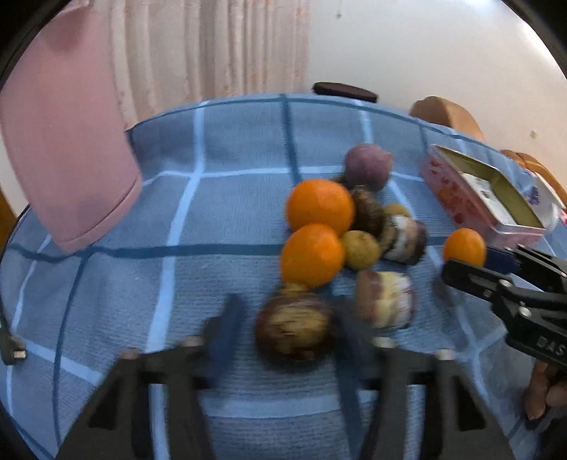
To reach the smooth round orange @ <312, 257> in this image, which way should the purple fruit @ <369, 163> go vertically? down
Right or left: which way would the purple fruit @ <369, 163> need to move to be horizontally centred in the frame? left
Is the purple fruit @ <369, 163> farther from the camera or closer to it than the smooth round orange @ <312, 257>? farther
Quick check: is the smooth round orange @ <312, 257> too wide for fingers that open to 2 centimeters? Reply YES or NO. YES
